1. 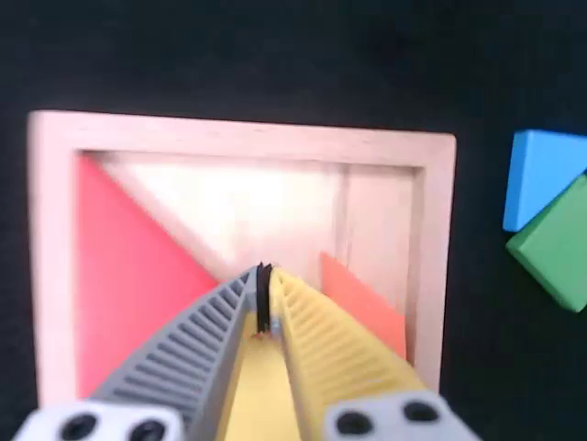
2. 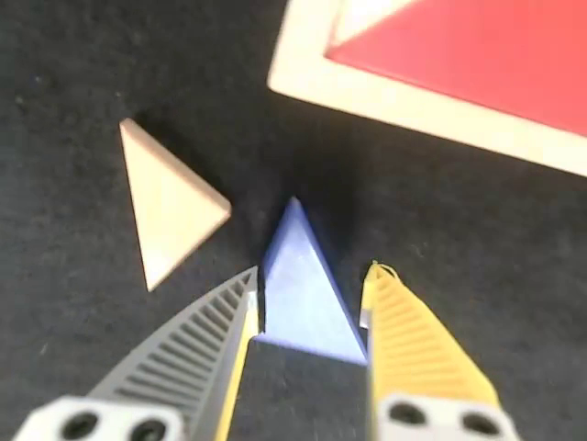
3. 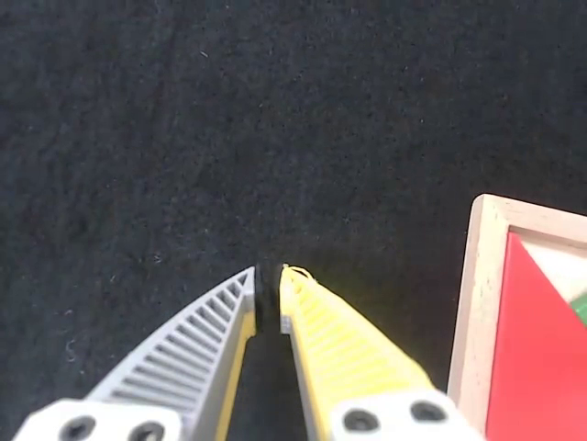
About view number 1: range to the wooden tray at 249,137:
13cm
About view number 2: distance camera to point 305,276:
13cm
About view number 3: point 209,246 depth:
15cm
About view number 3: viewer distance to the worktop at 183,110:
16cm
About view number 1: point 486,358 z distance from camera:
15cm
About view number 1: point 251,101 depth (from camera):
13cm
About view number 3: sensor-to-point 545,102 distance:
17cm
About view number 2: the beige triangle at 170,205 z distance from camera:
11cm
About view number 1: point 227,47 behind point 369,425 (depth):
5cm
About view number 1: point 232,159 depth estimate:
13cm
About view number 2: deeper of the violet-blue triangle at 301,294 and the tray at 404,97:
the violet-blue triangle
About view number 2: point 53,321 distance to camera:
13cm
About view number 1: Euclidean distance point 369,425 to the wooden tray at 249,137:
8cm
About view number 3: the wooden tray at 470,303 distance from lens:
14cm
